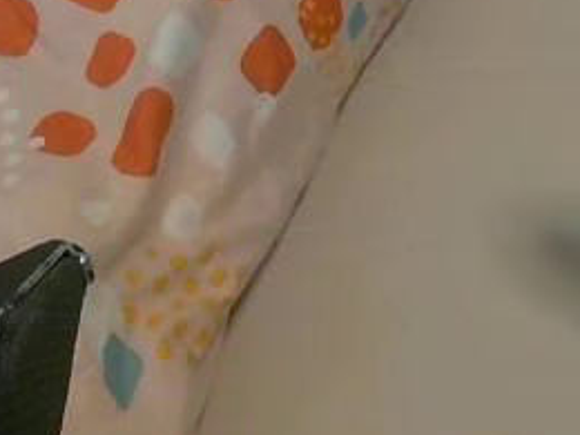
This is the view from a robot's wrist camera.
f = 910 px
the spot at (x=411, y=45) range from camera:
51.5 cm
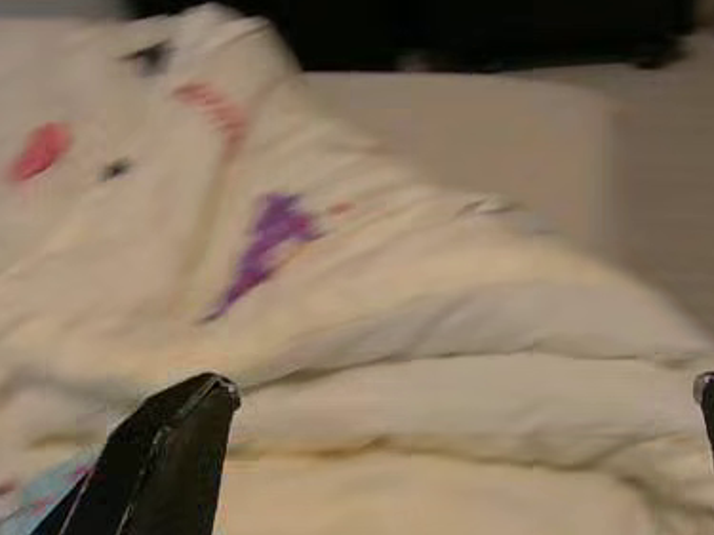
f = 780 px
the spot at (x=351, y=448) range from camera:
45.3 cm
